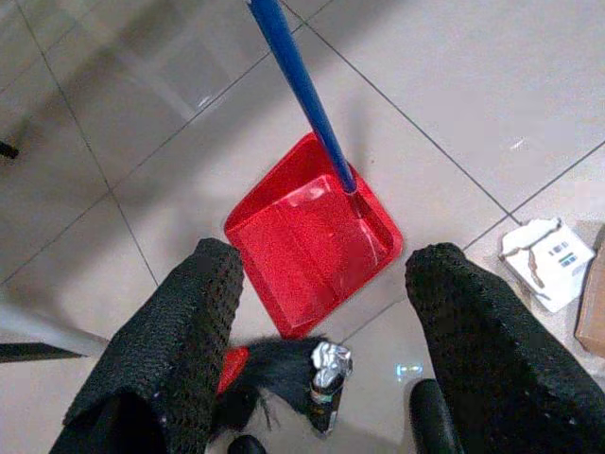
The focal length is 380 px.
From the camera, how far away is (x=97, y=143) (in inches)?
34.98

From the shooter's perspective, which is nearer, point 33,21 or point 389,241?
point 389,241

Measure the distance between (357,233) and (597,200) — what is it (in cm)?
34.9

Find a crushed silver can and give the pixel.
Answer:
[327, 371]

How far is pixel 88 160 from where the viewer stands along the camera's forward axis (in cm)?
88.7

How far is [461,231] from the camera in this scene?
59.6 centimetres

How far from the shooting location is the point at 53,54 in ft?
3.38

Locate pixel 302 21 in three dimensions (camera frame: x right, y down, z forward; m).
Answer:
(0.001, -0.422, 0.791)

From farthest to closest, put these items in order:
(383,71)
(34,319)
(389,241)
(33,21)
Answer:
1. (33,21)
2. (383,71)
3. (389,241)
4. (34,319)

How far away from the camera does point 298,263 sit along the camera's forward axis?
25.63 inches

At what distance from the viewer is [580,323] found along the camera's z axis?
0.51 m

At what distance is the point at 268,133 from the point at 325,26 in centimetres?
25.1

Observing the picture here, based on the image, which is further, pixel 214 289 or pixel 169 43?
pixel 169 43

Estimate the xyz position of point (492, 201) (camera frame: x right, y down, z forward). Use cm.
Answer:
(29.8, -3.4, 59.3)

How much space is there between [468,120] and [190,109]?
56.3 cm

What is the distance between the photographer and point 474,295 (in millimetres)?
73

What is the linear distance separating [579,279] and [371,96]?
17.41 inches

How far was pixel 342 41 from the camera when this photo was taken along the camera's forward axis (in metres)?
0.75
